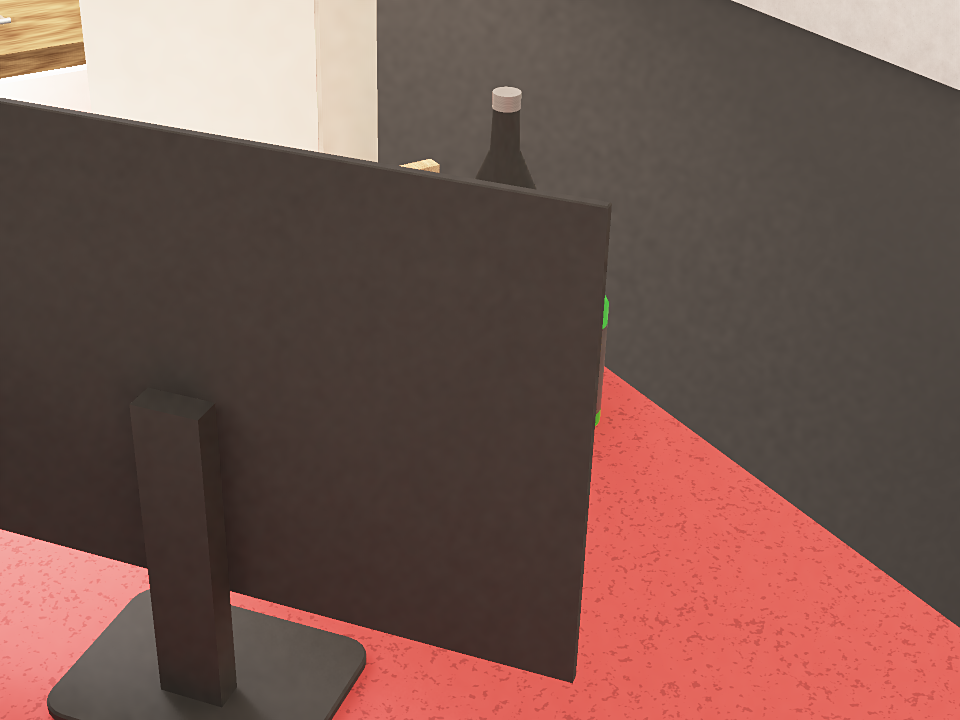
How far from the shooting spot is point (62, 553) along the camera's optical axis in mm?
1366

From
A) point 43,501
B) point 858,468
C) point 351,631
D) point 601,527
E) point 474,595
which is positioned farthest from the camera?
point 858,468

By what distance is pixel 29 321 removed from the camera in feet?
3.604

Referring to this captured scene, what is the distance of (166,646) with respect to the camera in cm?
117.6

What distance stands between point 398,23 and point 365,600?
4.270 m

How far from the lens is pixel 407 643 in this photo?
1.273 m

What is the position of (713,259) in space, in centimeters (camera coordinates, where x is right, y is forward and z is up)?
(56.9, 366.2, 24.5)

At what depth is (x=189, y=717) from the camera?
1177mm

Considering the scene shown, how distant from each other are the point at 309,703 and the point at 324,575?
0.138 m

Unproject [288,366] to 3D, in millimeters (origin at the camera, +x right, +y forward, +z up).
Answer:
(-132, 1033, -4)

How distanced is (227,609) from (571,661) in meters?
0.276

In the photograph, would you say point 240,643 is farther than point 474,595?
Yes

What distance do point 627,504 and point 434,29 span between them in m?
3.890

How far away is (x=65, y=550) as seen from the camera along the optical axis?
4.495 ft

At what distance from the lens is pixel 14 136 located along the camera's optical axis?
1.021 meters

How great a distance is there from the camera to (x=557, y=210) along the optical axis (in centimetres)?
90.3

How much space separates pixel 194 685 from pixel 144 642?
0.284 ft

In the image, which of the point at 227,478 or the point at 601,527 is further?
the point at 601,527

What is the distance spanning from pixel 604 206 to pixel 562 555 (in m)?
0.264

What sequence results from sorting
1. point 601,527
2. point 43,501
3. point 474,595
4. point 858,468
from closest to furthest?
point 474,595 < point 43,501 < point 601,527 < point 858,468

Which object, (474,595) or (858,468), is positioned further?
(858,468)

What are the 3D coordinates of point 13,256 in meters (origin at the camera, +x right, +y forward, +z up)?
(-0.333, 1.074, 0.074)

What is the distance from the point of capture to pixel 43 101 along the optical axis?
2.029 metres
